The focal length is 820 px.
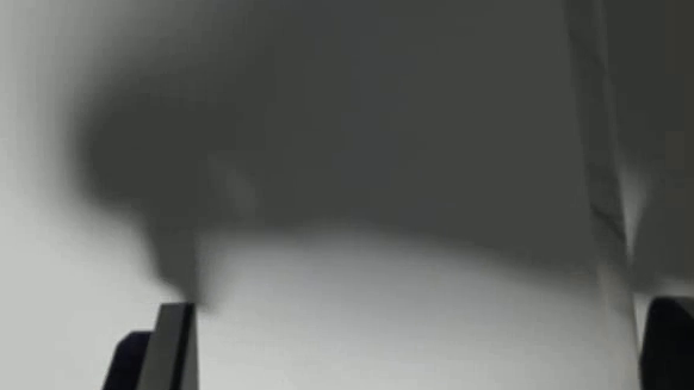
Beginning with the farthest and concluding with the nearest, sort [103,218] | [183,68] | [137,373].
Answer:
1. [103,218]
2. [183,68]
3. [137,373]

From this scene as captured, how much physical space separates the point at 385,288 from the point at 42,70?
8.0cm

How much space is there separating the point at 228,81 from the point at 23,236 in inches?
2.73

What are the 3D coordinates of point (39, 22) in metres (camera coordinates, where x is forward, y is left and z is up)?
(0.151, 0.059, 0.033)

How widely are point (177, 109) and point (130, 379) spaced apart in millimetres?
53

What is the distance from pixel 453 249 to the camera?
152 millimetres

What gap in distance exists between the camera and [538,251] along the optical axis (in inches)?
5.78

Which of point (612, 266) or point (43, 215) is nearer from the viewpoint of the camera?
point (612, 266)

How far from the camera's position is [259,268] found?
0.17m

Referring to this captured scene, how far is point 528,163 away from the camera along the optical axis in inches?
5.47

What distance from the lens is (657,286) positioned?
0.590 ft

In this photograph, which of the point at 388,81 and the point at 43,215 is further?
the point at 43,215

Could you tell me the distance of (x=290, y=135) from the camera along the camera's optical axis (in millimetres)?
149

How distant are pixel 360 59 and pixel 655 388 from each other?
0.271ft

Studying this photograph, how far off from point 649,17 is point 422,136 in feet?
0.16

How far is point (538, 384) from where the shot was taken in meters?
0.16

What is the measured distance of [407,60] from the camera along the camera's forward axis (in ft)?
0.45

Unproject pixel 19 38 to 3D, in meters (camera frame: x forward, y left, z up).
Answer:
(0.154, 0.064, 0.031)

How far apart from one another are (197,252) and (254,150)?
0.03 metres

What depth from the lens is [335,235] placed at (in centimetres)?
15.8

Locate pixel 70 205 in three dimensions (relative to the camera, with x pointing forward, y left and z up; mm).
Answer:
(172, 60, -2)

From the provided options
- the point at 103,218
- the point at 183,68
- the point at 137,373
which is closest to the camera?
the point at 137,373

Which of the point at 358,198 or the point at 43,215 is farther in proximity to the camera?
the point at 43,215
